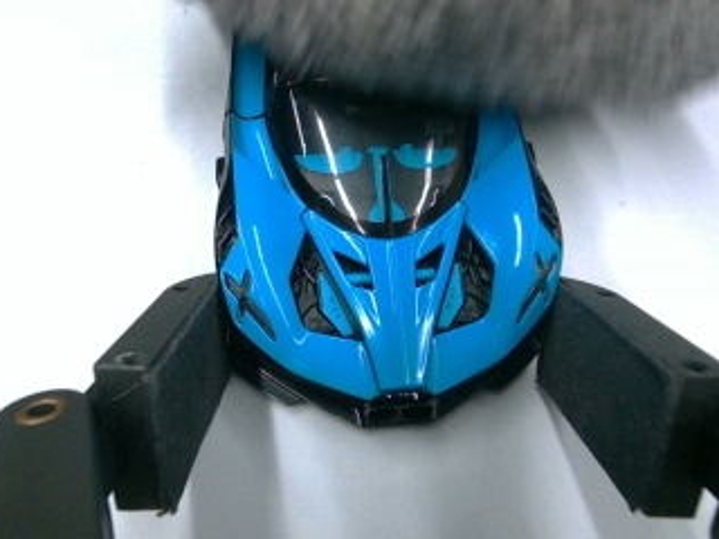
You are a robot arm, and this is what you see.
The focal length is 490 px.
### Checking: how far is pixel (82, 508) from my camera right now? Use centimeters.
around 4.3 cm

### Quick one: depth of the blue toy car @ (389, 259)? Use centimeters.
around 8.1 cm

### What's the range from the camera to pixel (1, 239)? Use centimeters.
around 11.5 cm

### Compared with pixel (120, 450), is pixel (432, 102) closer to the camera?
no

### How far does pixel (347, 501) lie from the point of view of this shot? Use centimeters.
around 9.5 cm

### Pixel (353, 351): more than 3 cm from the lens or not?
yes

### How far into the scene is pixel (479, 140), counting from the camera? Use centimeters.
around 9.1 cm

